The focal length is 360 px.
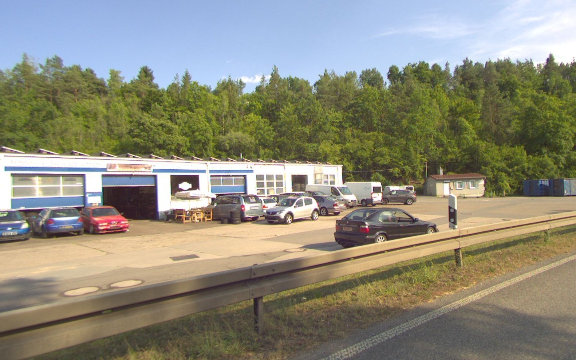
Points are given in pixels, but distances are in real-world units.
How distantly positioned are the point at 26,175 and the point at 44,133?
5415 cm

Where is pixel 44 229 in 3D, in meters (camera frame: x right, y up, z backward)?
(-11.70, -2.27, -17.80)

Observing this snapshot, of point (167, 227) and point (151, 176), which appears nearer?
point (167, 227)

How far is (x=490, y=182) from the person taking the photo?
6263 centimetres

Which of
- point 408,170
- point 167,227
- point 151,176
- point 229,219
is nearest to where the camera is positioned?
point 167,227

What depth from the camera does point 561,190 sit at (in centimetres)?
5344

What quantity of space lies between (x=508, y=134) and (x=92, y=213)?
71.8 metres

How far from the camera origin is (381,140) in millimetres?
71334

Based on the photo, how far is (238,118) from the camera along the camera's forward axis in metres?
75.9

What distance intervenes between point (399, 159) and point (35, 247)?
202 feet

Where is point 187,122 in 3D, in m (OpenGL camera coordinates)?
(-18.74, 10.20, -67.88)

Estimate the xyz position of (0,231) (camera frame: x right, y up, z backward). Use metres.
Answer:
(-12.61, -2.19, -16.27)

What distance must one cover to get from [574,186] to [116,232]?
61509mm

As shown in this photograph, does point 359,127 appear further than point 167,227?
Yes

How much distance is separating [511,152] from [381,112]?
25.7m

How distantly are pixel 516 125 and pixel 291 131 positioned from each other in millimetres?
48407

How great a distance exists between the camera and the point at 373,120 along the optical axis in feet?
248

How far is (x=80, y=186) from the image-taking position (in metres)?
23.2

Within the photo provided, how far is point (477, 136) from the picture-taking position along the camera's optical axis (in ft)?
256

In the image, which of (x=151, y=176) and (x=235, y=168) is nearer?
(x=151, y=176)

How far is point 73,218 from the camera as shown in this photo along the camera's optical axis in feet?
59.9

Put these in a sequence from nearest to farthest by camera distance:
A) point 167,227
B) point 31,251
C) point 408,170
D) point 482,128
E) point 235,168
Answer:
point 31,251 → point 167,227 → point 235,168 → point 408,170 → point 482,128

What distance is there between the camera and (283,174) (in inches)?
1389
